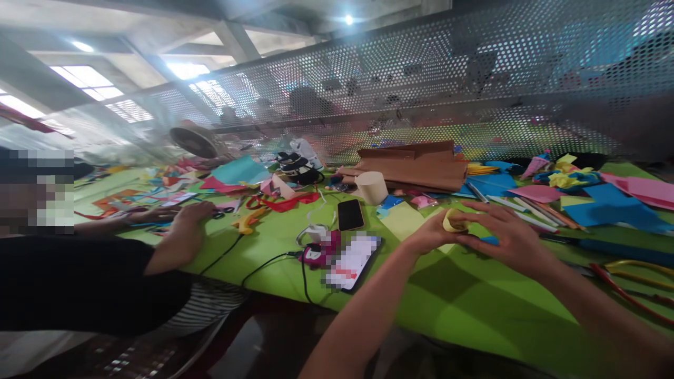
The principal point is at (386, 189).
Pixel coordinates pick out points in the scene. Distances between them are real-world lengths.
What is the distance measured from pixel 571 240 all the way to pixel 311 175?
32.61 inches

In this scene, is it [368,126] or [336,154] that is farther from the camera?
[368,126]

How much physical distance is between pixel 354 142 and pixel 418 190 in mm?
751

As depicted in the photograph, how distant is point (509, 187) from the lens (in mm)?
504

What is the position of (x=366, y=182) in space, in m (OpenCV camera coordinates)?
(-0.055, -0.024, 0.465)

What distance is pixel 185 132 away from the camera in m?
0.696

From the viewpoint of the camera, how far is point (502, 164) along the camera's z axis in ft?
1.919

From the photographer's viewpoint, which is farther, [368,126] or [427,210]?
[368,126]

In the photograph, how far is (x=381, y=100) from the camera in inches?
224.35

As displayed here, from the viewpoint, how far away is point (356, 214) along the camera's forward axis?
0.495m

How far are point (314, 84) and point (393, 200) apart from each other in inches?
155.72

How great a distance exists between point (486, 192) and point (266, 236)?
69.4 centimetres

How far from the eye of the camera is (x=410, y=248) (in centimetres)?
29.1

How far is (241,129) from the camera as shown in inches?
29.61

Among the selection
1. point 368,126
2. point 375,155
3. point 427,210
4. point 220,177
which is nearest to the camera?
point 427,210

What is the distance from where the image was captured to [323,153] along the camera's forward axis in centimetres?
87.4

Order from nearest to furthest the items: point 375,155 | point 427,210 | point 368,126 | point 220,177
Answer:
point 427,210 < point 375,155 < point 220,177 < point 368,126

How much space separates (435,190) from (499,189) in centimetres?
19.5

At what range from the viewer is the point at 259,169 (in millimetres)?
889

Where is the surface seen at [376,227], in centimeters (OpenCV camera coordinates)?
(-2.9, 14.0, 45.7)

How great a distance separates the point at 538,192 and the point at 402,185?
377 millimetres

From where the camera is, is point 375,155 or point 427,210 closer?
point 427,210

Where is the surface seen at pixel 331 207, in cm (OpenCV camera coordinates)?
(-18.4, 8.3, 55.7)
